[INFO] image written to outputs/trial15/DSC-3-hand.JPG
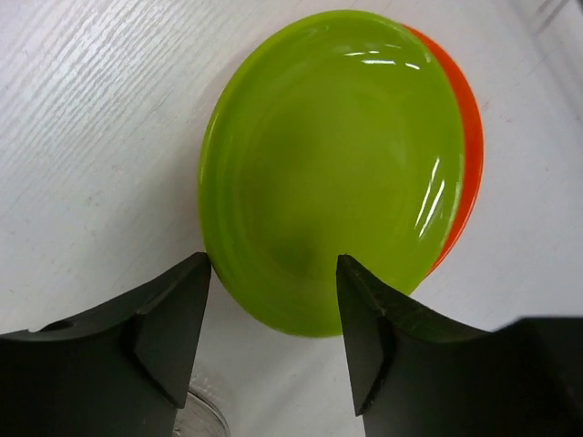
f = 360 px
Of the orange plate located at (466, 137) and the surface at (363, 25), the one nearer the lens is the surface at (363, 25).
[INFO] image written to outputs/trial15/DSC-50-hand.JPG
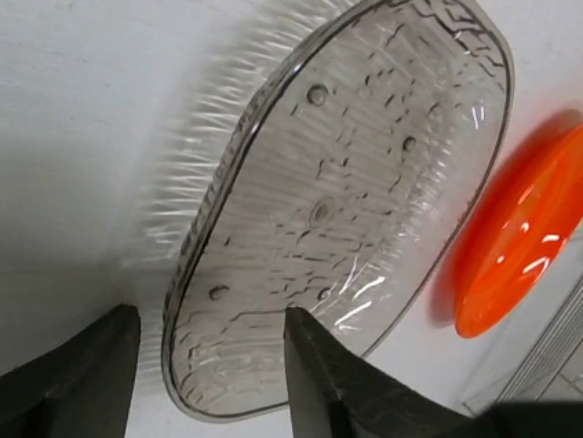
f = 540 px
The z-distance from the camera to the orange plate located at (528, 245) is 38 centimeters.
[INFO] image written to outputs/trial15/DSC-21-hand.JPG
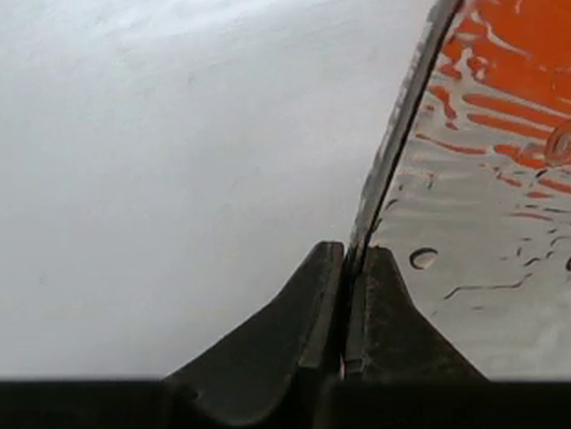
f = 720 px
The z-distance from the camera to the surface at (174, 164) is 35 centimeters.
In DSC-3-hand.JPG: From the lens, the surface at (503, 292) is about 26 centimeters away.
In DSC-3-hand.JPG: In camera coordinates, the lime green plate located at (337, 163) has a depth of 18 centimeters.
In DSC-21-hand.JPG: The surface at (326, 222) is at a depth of 36 centimeters.
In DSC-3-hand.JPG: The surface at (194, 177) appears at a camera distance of 17 centimeters.
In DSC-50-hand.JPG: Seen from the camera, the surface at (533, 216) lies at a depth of 35 centimeters.
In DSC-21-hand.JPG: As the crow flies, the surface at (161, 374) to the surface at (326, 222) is 11 centimeters.
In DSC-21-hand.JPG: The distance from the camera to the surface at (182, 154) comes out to 35 centimeters.
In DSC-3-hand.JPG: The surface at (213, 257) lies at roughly 16 centimeters from the camera.
